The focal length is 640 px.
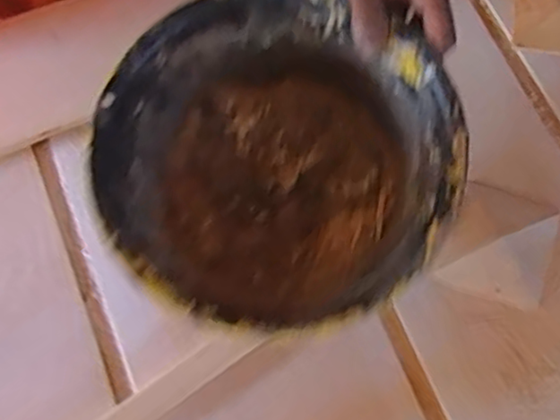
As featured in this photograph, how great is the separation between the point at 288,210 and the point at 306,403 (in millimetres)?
154

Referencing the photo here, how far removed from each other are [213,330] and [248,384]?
0.050m

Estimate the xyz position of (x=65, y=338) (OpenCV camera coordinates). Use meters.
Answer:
(-0.164, 0.099, 0.538)

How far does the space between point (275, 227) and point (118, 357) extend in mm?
167

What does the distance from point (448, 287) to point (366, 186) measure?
0.117 metres

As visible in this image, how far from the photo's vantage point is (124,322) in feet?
1.758

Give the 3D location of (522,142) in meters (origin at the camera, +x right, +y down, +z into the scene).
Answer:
(0.214, -0.059, 0.533)

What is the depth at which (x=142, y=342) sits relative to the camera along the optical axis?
530 mm

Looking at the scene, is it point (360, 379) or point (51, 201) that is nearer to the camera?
point (360, 379)

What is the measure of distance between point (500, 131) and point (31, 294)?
16.20 inches

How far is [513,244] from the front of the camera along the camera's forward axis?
51.2 cm

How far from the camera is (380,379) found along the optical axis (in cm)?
50.2

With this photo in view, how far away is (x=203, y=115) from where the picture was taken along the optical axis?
0.491 meters

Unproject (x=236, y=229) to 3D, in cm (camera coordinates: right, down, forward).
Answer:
(-3.0, 1.3, 47.3)

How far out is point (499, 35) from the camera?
57.4 cm

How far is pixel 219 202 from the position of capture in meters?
0.479

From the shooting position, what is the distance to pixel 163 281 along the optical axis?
1.340 ft

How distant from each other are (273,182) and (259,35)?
0.356ft

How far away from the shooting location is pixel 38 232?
1.840 ft

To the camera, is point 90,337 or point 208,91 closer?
point 208,91
